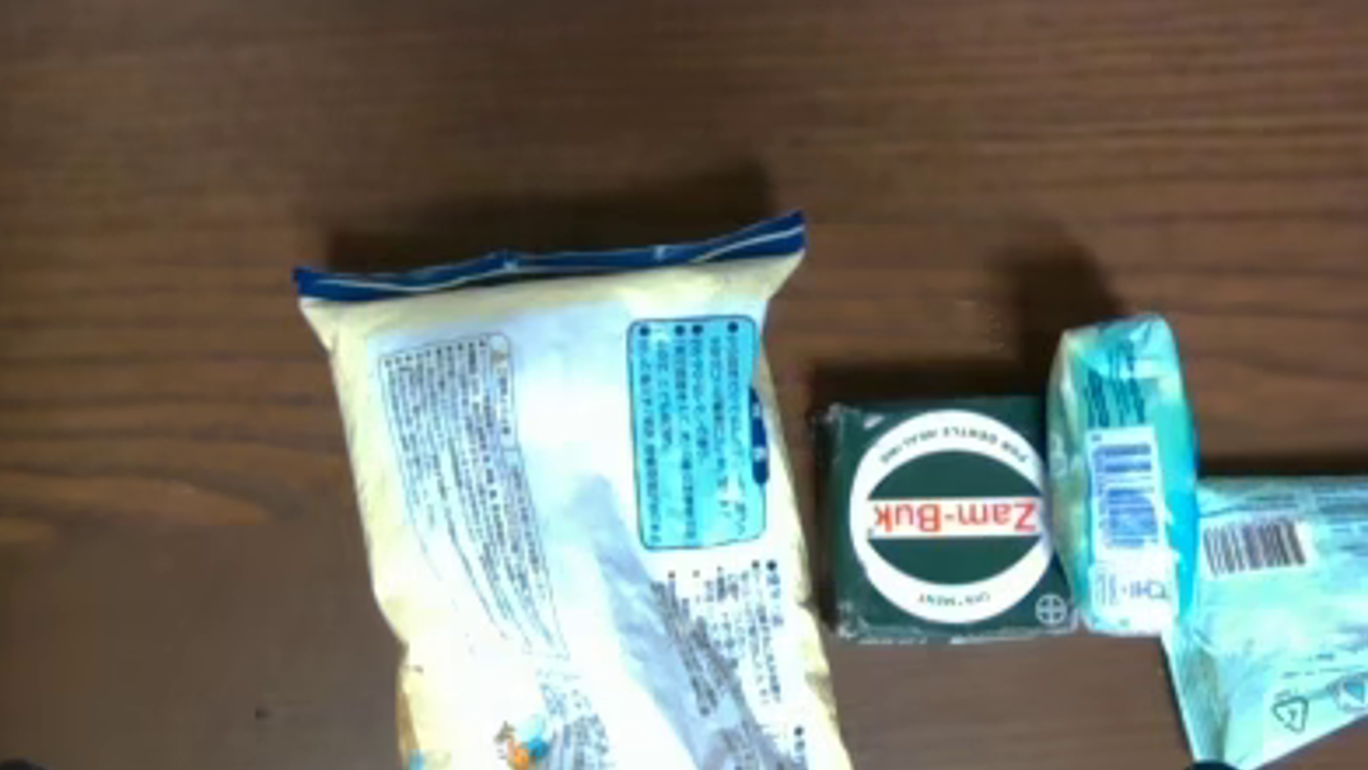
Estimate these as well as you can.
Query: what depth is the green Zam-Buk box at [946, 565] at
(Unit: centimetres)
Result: It's about 29.6 cm away.
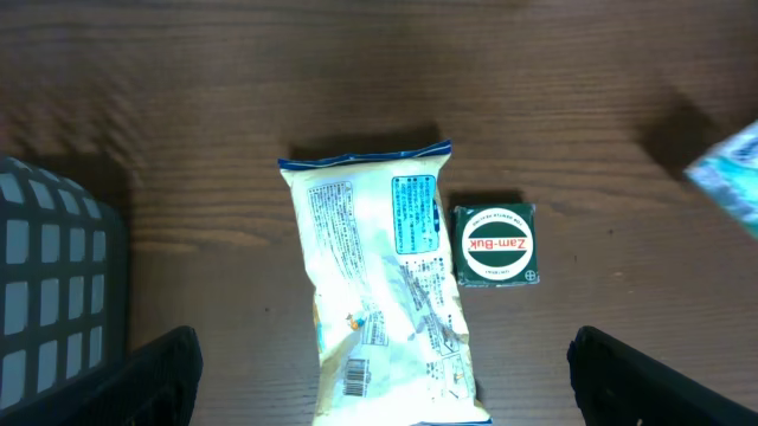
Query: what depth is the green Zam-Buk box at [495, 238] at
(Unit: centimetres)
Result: It's about 29.8 cm away.
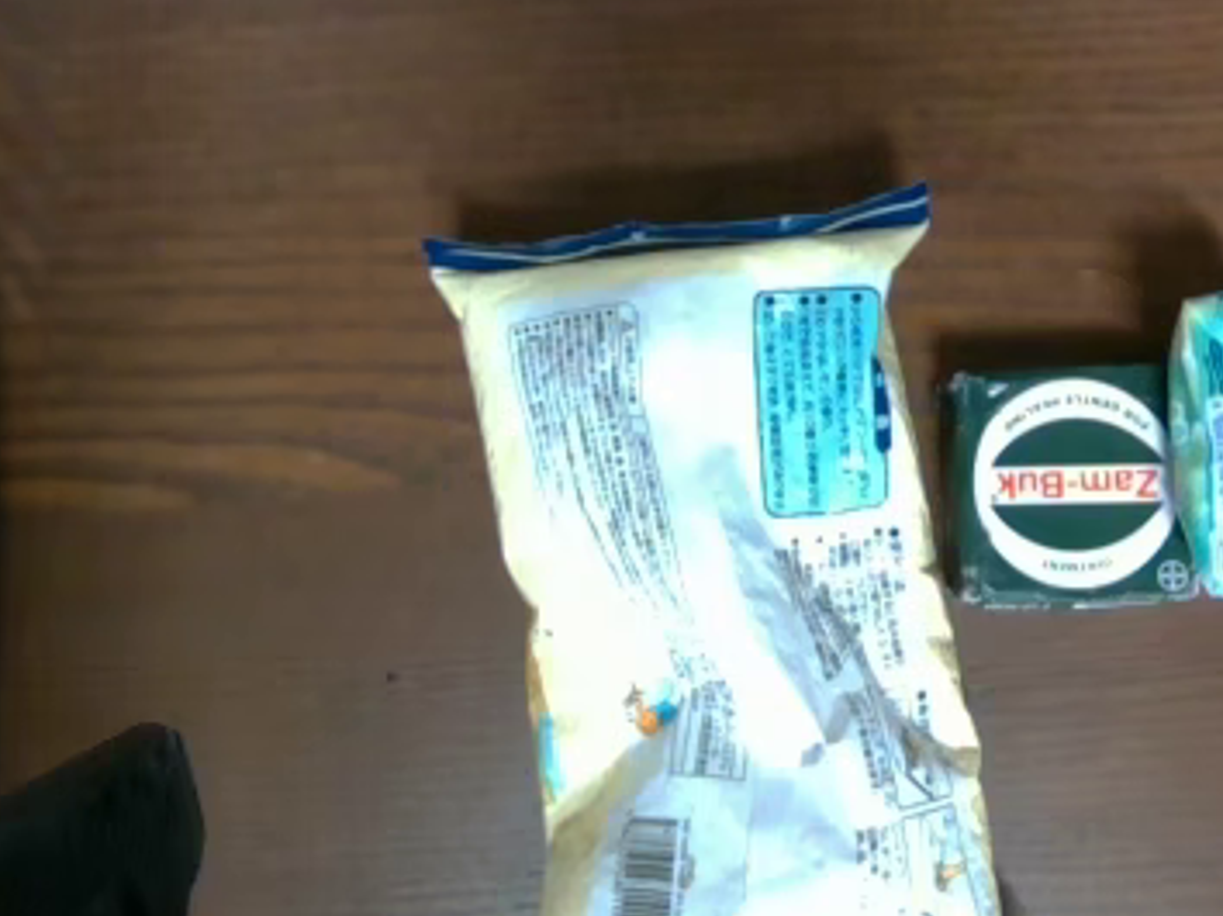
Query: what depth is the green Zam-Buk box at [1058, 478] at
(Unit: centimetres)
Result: It's about 29.7 cm away.
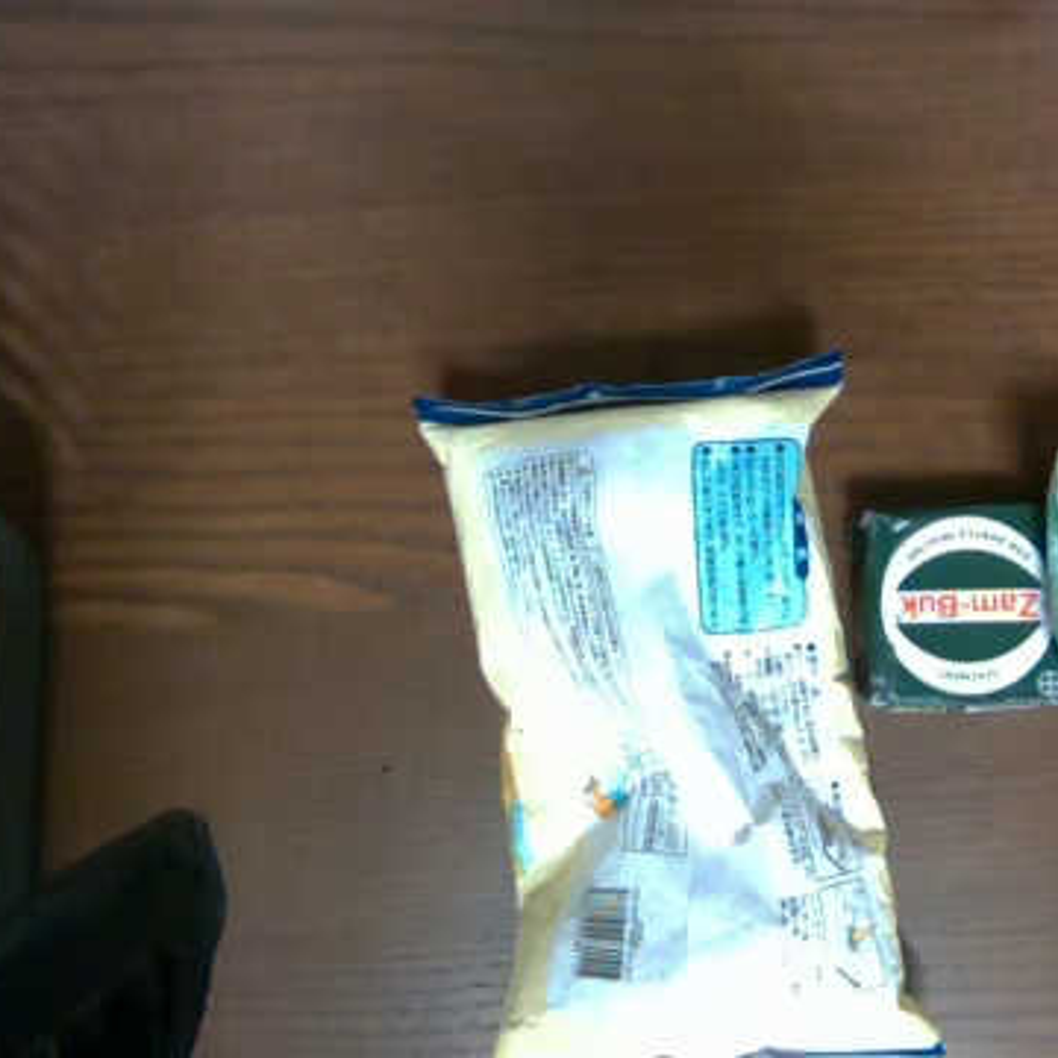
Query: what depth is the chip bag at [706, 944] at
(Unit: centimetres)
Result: It's about 27.0 cm away.
